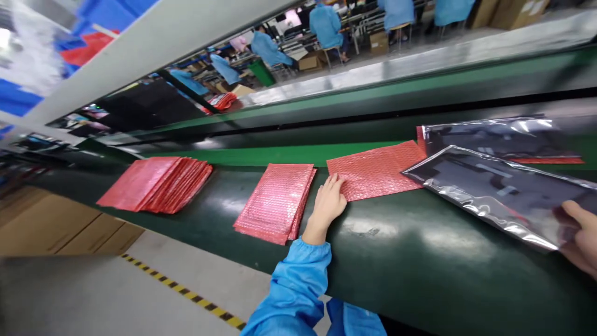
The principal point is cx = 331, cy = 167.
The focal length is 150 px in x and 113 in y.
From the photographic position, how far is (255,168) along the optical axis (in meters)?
0.71

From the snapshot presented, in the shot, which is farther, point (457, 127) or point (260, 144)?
point (260, 144)

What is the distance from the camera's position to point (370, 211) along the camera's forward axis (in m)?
0.38

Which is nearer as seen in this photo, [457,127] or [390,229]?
[390,229]

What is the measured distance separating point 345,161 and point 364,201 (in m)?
0.18

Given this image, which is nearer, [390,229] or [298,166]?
[390,229]

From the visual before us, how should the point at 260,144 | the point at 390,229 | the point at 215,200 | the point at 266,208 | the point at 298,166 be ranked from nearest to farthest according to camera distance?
the point at 390,229
the point at 266,208
the point at 298,166
the point at 215,200
the point at 260,144

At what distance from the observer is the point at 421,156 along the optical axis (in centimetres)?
43.3

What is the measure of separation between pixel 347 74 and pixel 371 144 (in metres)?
1.15

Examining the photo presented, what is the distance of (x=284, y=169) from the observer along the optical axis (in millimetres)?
519

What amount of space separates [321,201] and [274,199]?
0.534ft

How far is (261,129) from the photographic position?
1.27 metres

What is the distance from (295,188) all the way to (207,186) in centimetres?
49.7

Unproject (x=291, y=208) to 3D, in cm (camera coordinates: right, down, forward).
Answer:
(-11.1, 15.4, 43.4)

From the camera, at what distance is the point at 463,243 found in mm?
297

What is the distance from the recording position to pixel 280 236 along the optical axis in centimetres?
40.4

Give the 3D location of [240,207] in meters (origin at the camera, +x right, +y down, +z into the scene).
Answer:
(-0.324, 0.191, 0.552)

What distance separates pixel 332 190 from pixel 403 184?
0.18 metres

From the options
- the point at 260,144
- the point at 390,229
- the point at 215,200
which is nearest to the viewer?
the point at 390,229

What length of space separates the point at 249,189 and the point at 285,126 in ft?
2.43

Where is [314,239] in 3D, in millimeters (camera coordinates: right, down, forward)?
(-36, 212, 341)

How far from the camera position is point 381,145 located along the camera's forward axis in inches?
76.22

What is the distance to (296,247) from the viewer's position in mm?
333
